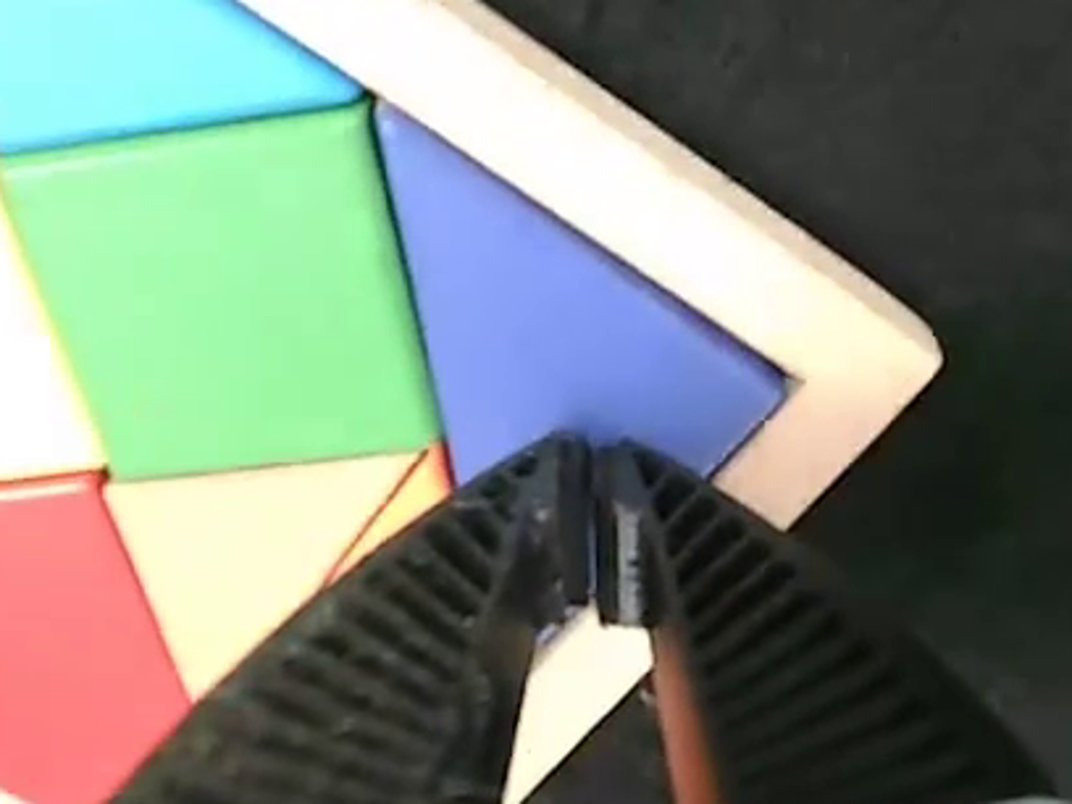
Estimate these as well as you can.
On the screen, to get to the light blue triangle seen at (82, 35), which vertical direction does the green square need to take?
up
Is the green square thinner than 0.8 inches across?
nope
